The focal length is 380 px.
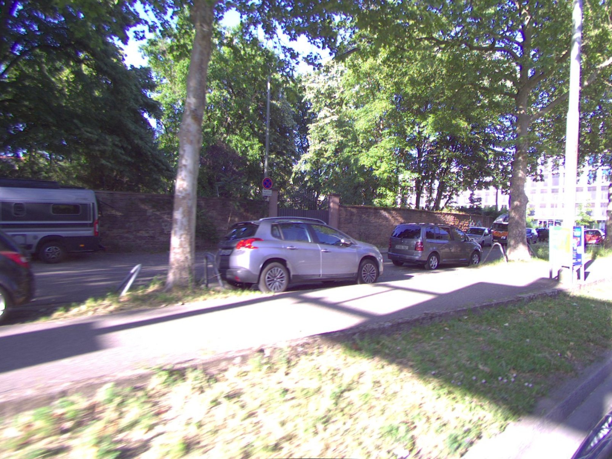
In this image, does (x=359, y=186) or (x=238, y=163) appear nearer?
(x=238, y=163)

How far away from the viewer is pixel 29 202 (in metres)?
12.6

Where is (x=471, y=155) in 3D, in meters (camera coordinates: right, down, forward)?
(13.75, -5.90, 31.20)

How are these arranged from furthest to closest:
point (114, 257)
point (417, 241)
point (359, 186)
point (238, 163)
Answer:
point (359, 186)
point (238, 163)
point (114, 257)
point (417, 241)

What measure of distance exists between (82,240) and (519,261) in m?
15.3

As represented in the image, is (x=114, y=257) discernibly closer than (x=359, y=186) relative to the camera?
Yes

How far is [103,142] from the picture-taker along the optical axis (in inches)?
699

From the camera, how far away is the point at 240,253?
23.5 feet

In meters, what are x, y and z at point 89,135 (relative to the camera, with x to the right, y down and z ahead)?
(-9.38, -3.92, 16.61)

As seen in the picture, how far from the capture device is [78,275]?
9.61 meters

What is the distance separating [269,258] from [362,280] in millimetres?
2368

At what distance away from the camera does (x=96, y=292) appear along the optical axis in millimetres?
7404

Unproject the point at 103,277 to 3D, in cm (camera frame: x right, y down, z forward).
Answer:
(-494, 113, 939)

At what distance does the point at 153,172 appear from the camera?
21.3m

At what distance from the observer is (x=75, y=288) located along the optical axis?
8.12 metres

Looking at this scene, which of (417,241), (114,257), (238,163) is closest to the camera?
(417,241)

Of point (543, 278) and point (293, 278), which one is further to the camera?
point (543, 278)

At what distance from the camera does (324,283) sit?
30.9 feet

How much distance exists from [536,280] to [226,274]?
6.84 meters

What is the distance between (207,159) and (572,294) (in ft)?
96.5

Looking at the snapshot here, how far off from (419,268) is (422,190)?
22.2 metres

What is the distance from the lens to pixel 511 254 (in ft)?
46.0

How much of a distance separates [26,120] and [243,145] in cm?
2410
